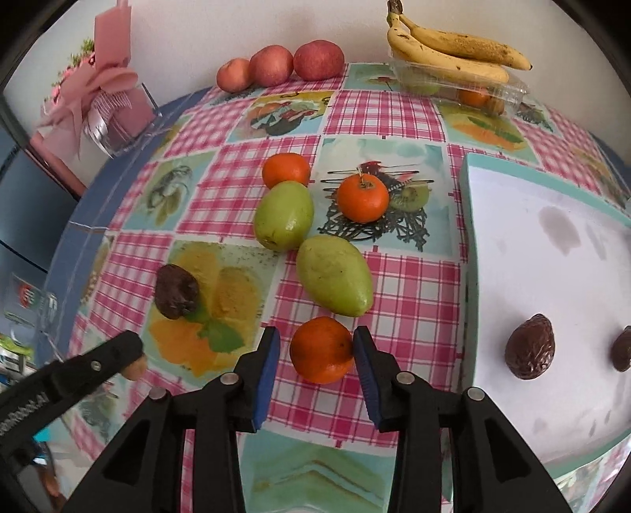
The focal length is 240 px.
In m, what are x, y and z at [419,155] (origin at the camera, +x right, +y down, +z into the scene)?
(0.094, -0.103, 0.185)

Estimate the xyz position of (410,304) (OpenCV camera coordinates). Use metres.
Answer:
(0.061, 0.021, 0.143)

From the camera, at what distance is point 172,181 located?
24.8 cm

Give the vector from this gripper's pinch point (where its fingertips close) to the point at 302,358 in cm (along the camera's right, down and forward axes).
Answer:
(-0.7, 0.7, -1.3)

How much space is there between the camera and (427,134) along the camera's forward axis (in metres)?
0.19

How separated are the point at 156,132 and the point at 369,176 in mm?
452

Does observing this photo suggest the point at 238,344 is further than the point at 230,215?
No

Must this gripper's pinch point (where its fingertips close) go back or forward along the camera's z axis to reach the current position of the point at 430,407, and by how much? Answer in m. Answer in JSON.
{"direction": "back", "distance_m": 0.068}

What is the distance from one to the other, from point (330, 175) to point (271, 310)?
0.12 metres

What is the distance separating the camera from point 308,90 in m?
0.28

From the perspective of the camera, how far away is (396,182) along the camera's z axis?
0.595 ft

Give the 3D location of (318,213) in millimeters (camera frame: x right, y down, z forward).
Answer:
(3, -44, 184)

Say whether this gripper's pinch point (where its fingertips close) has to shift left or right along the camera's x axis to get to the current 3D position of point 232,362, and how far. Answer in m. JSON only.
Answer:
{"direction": "left", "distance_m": 0.056}

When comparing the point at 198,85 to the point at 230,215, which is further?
the point at 198,85

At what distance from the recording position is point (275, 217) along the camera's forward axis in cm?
14.8

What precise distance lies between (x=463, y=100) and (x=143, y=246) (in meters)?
0.42

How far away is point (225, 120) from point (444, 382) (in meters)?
0.38

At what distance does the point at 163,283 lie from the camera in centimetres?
15.3

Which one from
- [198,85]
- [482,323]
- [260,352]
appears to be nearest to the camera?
[260,352]

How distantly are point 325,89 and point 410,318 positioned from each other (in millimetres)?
315

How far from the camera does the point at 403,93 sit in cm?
23.8

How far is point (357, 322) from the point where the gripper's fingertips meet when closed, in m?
0.03

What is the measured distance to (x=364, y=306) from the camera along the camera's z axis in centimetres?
12.6

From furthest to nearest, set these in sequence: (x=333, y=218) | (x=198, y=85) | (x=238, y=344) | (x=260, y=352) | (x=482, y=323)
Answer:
(x=198, y=85) → (x=333, y=218) → (x=238, y=344) → (x=482, y=323) → (x=260, y=352)

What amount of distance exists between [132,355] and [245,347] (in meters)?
0.08

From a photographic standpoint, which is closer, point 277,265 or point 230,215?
point 277,265

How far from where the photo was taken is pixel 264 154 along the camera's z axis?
0.739 ft
